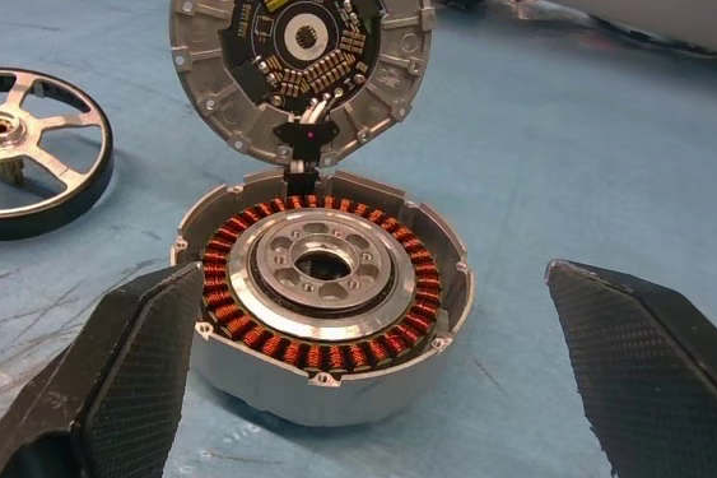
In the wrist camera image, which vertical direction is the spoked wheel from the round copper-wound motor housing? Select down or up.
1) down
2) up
2)

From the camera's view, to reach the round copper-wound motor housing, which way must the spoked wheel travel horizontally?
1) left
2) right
2)

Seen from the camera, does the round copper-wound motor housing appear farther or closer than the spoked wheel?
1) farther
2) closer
2)

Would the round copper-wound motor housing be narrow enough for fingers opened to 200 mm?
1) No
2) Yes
2)

